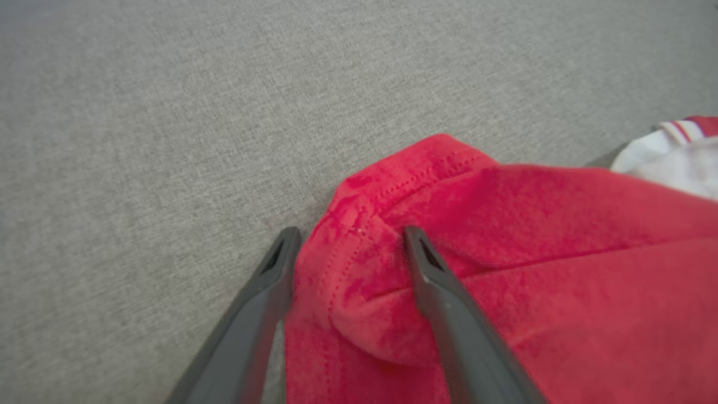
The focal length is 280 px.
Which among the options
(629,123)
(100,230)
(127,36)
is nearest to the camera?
(100,230)

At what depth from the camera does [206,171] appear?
0.093m

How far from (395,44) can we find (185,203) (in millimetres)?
115

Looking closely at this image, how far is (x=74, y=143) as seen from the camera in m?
0.087

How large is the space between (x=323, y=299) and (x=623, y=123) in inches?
7.65

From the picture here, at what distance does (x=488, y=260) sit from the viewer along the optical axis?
94 mm

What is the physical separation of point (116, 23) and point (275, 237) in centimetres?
11.2

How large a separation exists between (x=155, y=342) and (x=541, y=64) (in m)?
0.215

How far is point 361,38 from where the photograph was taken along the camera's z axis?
0.413ft

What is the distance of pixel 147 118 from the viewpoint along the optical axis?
0.094 m

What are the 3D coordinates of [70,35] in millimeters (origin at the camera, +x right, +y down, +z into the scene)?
(-113, -72, 100)

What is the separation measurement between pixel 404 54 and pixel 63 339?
0.162m

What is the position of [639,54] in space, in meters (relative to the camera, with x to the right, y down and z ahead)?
(0.202, -0.117, 0.183)

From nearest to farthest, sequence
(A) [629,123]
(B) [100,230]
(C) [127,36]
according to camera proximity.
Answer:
1. (B) [100,230]
2. (C) [127,36]
3. (A) [629,123]

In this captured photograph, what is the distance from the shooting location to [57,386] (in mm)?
68

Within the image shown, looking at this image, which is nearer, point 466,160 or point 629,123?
point 466,160

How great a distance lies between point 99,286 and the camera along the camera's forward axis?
3.01 inches

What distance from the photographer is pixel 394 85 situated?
0.397 feet

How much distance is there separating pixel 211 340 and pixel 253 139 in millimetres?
68

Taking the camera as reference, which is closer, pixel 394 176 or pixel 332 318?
pixel 332 318

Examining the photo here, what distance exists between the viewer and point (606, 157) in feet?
0.453

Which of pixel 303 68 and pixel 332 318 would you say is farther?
pixel 303 68

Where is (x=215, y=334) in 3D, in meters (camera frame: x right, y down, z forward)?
(-0.033, 0.027, 0.063)
